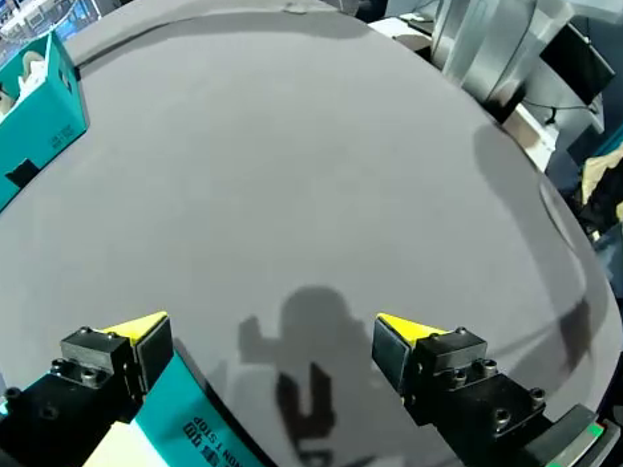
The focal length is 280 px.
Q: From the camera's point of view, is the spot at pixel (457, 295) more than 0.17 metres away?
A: Yes
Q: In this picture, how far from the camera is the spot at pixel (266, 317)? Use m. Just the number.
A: 0.284
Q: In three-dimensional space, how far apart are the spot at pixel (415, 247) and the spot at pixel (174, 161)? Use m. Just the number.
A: 0.331
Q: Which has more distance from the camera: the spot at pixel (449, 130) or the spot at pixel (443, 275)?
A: spot at pixel (449, 130)
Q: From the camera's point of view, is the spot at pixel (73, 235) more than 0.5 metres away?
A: No
